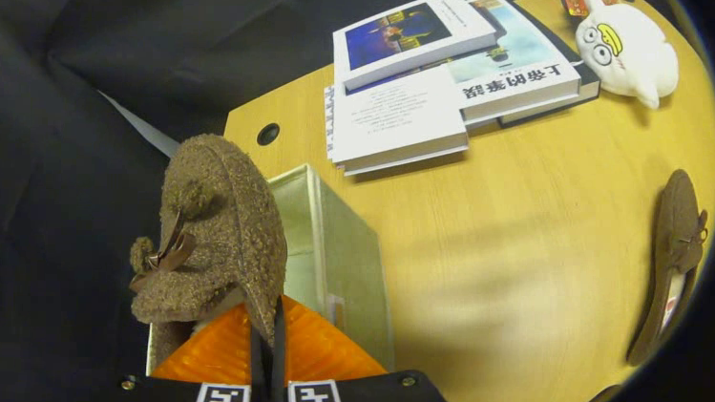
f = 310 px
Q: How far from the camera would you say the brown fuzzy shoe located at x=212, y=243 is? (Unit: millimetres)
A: 126 millimetres.
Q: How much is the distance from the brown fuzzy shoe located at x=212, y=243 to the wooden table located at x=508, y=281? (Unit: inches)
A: approx 11.5 inches
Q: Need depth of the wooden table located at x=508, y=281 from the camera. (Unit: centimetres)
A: Looks like 29.5 centimetres.
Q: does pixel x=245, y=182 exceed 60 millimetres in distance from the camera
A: Yes.
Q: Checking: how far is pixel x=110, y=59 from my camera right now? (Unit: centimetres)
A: 54.6 centimetres from the camera.
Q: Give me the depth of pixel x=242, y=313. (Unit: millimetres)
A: Roughly 119 millimetres from the viewpoint.
